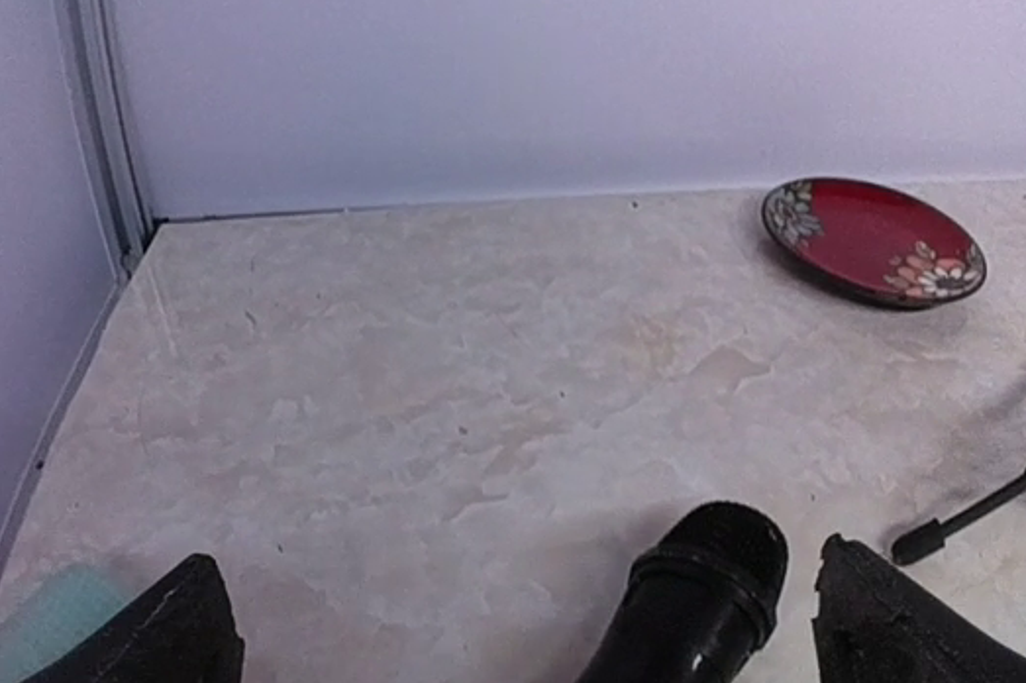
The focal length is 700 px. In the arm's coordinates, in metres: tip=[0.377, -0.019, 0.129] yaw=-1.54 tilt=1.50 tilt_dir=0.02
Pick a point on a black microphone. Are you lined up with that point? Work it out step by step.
Black microphone: at (695, 615)
Going straight down, the gripper lands: below the image
Offset right in the image ≈ 0.049 m
Offset up in the image ≈ 0.042 m
Image right, in the arm's axes = (cos(yaw), sin(yaw)) = (cos(-1.54), sin(-1.54)) = (0.031, -1.000)
Image up, in the arm's axes = (-sin(yaw), cos(yaw)) = (1.000, 0.031)
Move = offset right × image right + offset up × image up = 0.049 × (0.031, -1.000) + 0.042 × (1.000, 0.031) = (0.044, -0.048) m
New position = tip + move = (0.377, -0.019) + (0.044, -0.048) = (0.421, -0.067) m
Distance to move = √(0.044² + (-0.048)²) = 0.065 m
Lined up (within 0.02 m)? 0.065 ≥ 0.02, so no
